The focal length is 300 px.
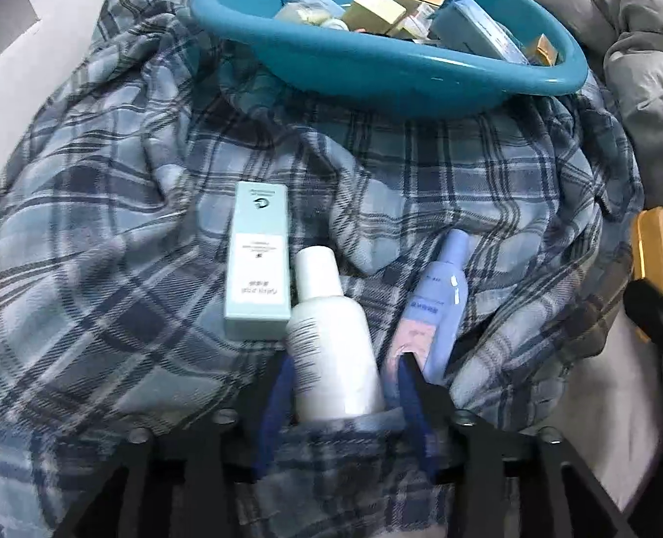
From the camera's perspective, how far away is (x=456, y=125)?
20.3 centimetres

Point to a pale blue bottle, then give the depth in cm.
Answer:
[437, 304], 14.2 cm

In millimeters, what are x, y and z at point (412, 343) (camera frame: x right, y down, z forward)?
(39, 35, 138)

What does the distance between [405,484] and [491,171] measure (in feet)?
0.67

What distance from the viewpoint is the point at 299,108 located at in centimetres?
20.4

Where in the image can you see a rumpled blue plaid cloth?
(98, 244)

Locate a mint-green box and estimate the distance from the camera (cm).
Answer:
(259, 255), 13.4 cm

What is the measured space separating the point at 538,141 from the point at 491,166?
0.06m

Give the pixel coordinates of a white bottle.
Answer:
[324, 304]

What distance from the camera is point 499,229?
0.16 m

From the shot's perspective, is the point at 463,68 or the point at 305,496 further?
the point at 463,68

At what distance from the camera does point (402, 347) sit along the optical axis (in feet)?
0.45

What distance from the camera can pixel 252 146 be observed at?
0.20m

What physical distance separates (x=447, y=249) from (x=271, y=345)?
10.3 centimetres

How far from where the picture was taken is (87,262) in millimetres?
80

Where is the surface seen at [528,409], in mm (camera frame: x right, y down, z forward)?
(109, 77, 127)

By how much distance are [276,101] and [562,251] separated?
0.681 feet

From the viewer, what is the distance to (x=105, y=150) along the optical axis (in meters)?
0.12

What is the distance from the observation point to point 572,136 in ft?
0.59

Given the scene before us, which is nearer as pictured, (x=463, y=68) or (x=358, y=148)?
(x=463, y=68)

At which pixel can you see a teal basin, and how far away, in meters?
(394, 79), 0.148 meters

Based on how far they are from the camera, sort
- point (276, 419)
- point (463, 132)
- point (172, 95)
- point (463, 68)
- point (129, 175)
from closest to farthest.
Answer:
point (276, 419), point (463, 68), point (129, 175), point (172, 95), point (463, 132)
